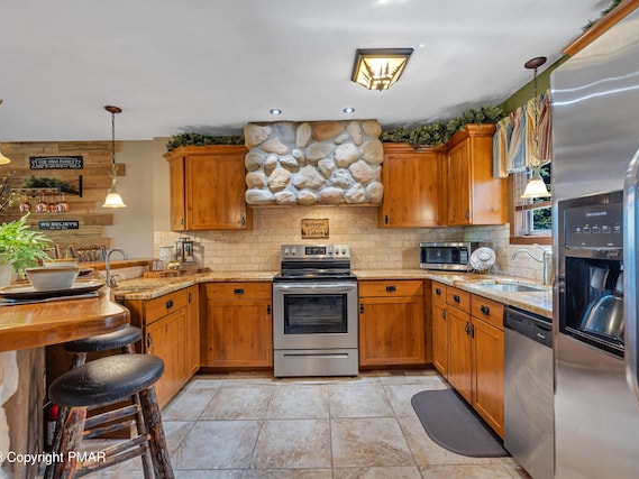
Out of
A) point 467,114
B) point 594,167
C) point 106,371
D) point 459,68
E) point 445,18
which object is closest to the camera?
point 594,167

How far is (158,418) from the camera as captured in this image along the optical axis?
1.33m

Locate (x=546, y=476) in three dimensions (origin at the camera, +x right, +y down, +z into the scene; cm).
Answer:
(106, 111, 152)

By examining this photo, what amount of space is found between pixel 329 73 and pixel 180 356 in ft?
8.28

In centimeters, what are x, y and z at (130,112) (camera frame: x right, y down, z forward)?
(-178, -120, 309)

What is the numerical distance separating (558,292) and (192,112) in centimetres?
315

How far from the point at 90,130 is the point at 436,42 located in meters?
3.57

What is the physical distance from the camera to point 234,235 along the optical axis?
379cm

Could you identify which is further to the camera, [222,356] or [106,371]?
[222,356]

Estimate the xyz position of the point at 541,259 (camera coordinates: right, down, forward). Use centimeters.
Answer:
(168, 15, 245)

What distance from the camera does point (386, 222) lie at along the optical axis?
347cm

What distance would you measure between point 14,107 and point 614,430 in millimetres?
4470

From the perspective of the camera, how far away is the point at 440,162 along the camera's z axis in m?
3.43

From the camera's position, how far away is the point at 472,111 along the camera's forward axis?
3.03 m

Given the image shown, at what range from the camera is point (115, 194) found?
10.4 feet

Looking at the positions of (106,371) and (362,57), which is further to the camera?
(362,57)

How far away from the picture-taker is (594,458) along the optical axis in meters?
0.99

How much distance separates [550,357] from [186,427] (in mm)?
2216

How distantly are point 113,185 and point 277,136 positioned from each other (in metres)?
1.67

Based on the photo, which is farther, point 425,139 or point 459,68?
point 425,139

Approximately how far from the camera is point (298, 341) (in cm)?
302

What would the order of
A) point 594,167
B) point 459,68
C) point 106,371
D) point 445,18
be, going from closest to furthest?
point 594,167 → point 106,371 → point 445,18 → point 459,68

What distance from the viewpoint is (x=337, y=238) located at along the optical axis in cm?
376
